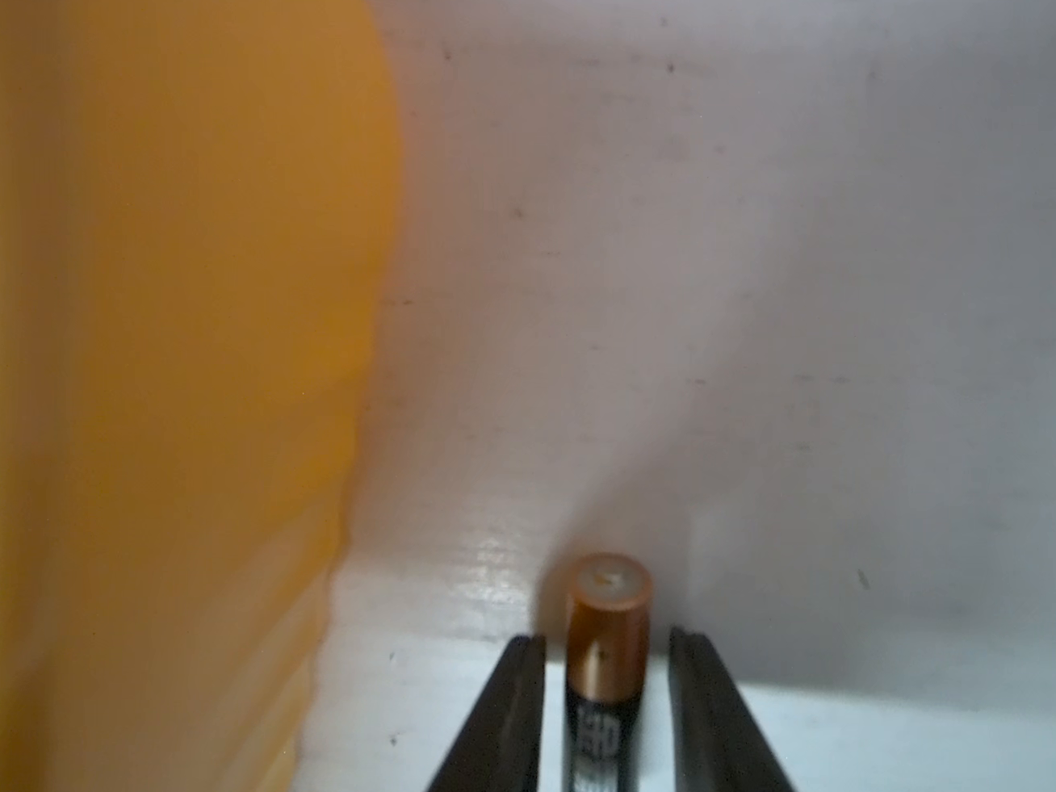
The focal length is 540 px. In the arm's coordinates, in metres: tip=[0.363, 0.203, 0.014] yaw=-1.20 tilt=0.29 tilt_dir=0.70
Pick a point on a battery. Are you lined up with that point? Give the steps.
Battery: at (605, 679)
Going straight down, the gripper lands at: (601, 664)
Offset right in the image ≈ 0.001 m
Offset up in the image ≈ 0.006 m, after correcting for the viewing angle (in raw pixels, the point is below the landing spot)
Image right, in the arm's axes = (cos(yaw), sin(yaw)) = (cos(-1.20), sin(-1.20)) = (0.362, -0.932)
Image up, in the arm's axes = (-sin(yaw), cos(yaw)) = (0.932, 0.362)
Move = offset right · image right + offset up · image up = 0.001 · (0.362, -0.932) + 0.006 · (0.932, 0.362) = (0.006, 0.001) m
Target = tip + move = (0.363, 0.203) + (0.006, 0.001) = (0.369, 0.204) m
Length of the move = √(0.006² + 0.001²) = 0.006 m
Lined up (within 0.02 m)? 0.006 < 0.02, so yes
